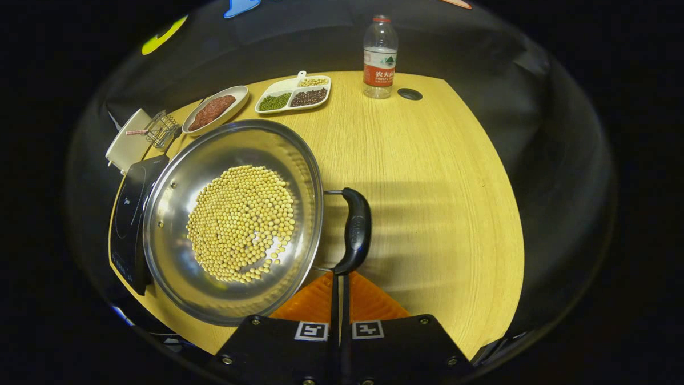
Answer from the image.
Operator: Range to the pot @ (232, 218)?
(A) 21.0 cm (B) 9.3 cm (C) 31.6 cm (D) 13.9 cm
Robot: (A)
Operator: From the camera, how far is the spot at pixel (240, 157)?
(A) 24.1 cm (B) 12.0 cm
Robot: (A)
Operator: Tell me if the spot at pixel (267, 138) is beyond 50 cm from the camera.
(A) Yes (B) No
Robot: (B)
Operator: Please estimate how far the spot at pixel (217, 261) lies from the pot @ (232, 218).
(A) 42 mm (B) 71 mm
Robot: (B)
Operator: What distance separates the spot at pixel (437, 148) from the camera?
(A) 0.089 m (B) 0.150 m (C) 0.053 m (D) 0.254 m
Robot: (D)
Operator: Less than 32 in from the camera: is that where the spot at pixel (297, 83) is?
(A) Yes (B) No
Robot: (A)
